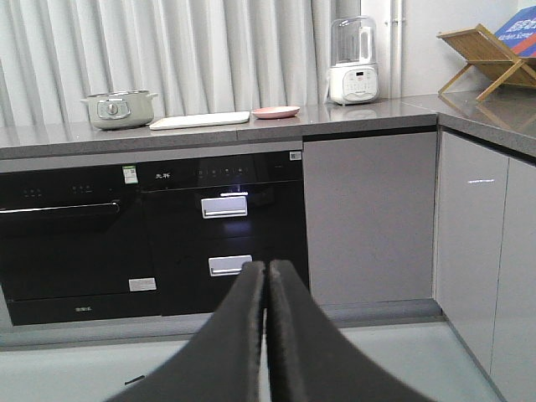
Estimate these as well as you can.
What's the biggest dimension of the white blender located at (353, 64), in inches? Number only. 14.6
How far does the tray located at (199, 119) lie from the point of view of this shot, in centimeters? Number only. 173.4
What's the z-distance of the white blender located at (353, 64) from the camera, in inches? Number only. 70.9
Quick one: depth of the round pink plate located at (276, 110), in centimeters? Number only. 165.4
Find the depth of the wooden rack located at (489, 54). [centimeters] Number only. 161.8
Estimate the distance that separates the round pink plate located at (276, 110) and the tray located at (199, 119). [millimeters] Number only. 330
